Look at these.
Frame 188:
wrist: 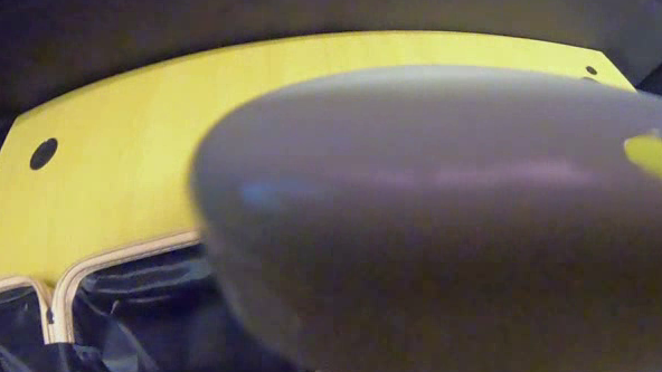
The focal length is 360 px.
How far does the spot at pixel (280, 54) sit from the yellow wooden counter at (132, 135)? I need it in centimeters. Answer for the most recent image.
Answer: 22.9
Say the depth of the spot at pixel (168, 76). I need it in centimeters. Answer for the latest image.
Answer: 45.8
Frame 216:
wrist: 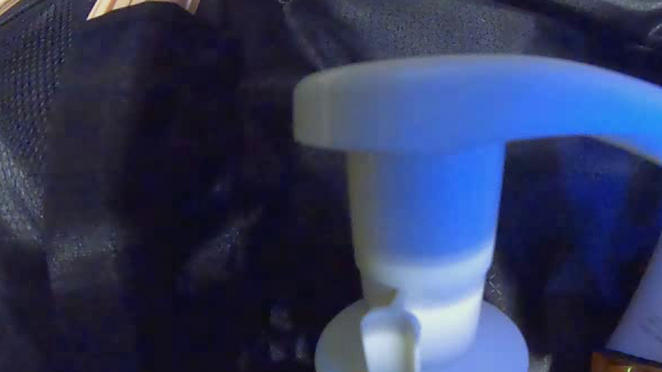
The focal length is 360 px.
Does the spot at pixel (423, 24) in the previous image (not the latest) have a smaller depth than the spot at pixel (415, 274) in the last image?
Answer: No.
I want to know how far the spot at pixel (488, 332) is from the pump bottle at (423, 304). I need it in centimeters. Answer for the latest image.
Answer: 2.8
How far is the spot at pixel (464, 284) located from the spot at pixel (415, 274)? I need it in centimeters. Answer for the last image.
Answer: 0.9
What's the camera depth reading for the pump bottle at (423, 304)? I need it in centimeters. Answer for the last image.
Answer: 5.8
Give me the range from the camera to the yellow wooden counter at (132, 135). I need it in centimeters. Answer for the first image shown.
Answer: 40.6
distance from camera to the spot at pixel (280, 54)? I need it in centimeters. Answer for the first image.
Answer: 47.8
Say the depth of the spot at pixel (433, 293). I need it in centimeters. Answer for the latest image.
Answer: 5.7
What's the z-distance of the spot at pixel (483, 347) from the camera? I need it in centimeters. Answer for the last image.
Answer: 6.8
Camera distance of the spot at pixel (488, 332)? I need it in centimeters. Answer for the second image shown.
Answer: 7.2
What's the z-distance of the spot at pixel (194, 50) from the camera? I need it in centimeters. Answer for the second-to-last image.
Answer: 46.3
